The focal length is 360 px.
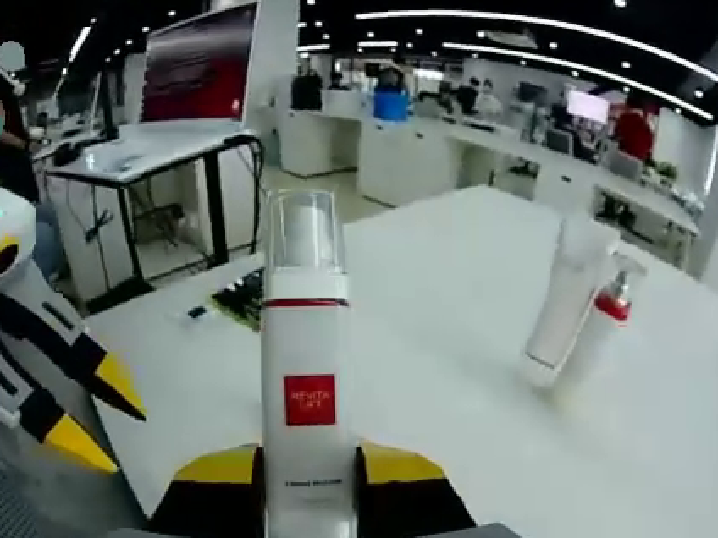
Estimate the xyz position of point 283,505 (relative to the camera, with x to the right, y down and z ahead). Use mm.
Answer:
(-20, 70, 88)

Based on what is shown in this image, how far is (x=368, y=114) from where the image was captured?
309.4 cm

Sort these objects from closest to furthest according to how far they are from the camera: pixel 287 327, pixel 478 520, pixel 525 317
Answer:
pixel 287 327 → pixel 478 520 → pixel 525 317

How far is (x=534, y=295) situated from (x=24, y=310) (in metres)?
0.60

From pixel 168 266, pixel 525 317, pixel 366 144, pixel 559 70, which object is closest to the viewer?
pixel 525 317

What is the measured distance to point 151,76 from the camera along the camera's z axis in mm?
602

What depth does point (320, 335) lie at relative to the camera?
10.7cm

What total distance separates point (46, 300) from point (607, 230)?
430 mm

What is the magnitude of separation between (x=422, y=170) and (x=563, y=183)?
1.15m

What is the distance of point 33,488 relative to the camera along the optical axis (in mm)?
156

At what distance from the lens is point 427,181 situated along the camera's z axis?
278.1cm

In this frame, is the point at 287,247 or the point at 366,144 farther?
the point at 366,144

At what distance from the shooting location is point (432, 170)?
2.72 meters

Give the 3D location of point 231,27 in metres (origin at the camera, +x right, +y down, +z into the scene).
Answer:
(-0.201, -0.423, 0.487)

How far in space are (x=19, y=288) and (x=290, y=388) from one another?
0.617ft

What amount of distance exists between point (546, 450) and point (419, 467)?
26.6 cm

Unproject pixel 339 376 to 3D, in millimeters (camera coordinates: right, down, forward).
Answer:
(-5, 32, 104)

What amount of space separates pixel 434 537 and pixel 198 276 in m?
0.49

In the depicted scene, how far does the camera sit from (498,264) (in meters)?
0.60

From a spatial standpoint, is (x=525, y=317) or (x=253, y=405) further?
(x=525, y=317)

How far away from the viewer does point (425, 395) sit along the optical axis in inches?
12.81

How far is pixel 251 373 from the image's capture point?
0.33 metres

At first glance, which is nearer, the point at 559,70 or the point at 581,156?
the point at 581,156
